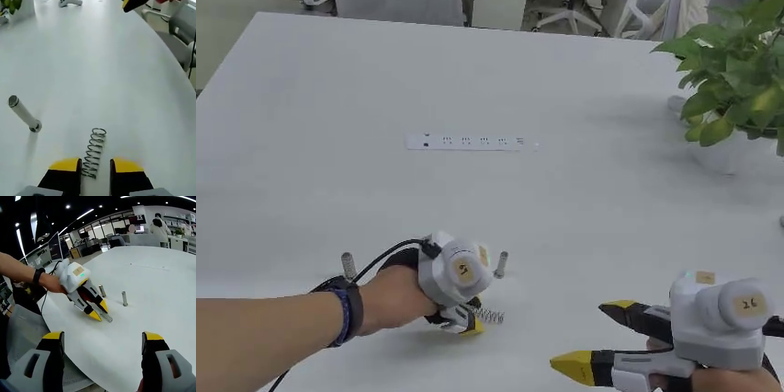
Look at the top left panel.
(1) Looking at the loose spring seen at (x=94, y=152), how wide is it, in mm? Format: JSON
Solution: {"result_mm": 17}
(2) Give the 3D distance separating the bare metal pin seen at (x=23, y=113) and the loose spring seen at (x=94, y=152). Report lengths in mm. Format: JSON
Solution: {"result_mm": 84}
(3) Find the depth of the loose spring seen at (x=94, y=152). Report lengths in mm. Format: JSON
Solution: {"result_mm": 128}
